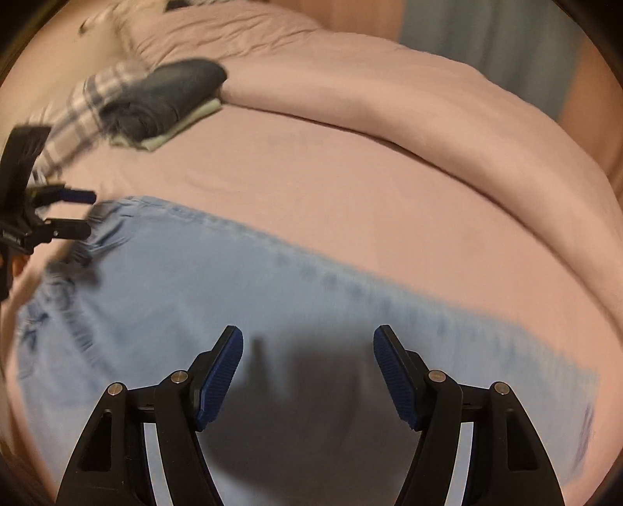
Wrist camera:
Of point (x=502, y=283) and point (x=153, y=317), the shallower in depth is point (x=153, y=317).
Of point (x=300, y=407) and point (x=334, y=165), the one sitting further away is point (x=334, y=165).
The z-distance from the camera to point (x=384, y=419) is 106 mm.
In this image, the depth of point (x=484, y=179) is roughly 219 mm.
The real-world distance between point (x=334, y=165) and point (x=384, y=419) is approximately 231 mm.
